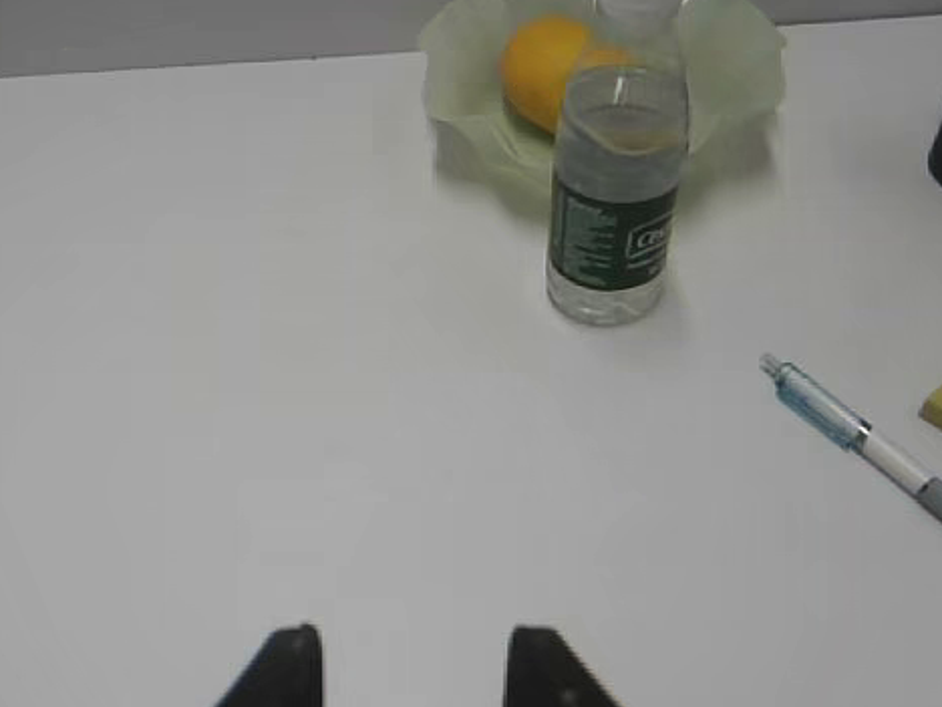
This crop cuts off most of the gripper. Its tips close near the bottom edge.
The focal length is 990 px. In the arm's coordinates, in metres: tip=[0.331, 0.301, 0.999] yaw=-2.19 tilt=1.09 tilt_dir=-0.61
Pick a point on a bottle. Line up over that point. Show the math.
Bottle: pixel (622, 121)
Spot straight below the gripper: below the picture
Offset right in the picture ≈ 0.093 m
Offset up in the picture ≈ 0.325 m
Picture right, in the arm's axes = (cos(yaw), sin(yaw)) = (cos(-2.19), sin(-2.19)) = (-0.580, -0.814)
Picture up, in the arm's axes = (-sin(yaw), cos(yaw)) = (0.814, -0.580)
Move = offset right * picture right + offset up * picture up = 0.093 * (-0.580, -0.814) + 0.325 * (0.814, -0.580) = (0.211, -0.264) m
Target = tip + move = (0.331, 0.301) + (0.211, -0.264) = (0.542, 0.037) m
Distance to move = sqrt(0.211^2 + (-0.264)^2) = 0.338 m
Lined up before the move (within 0.02 m)? 0.338 >= 0.02, so no
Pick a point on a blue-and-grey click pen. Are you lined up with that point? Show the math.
Blue-and-grey click pen: pixel (802, 393)
Spot straight below the gripper: below the picture
Offset right in the picture ≈ 0.180 m
Offset up in the picture ≈ 0.261 m
Picture right, in the arm's axes = (cos(yaw), sin(yaw)) = (cos(-2.19), sin(-2.19)) = (-0.580, -0.814)
Picture up, in the arm's axes = (-sin(yaw), cos(yaw)) = (0.814, -0.580)
Move = offset right * picture right + offset up * picture up = 0.180 * (-0.580, -0.814) + 0.261 * (0.814, -0.580) = (0.108, -0.298) m
Target = tip + move = (0.331, 0.301) + (0.108, -0.298) = (0.439, 0.003) m
Distance to move = sqrt(0.108^2 + (-0.298)^2) = 0.317 m
Lined up (within 0.02 m)? 0.317 >= 0.02, so no
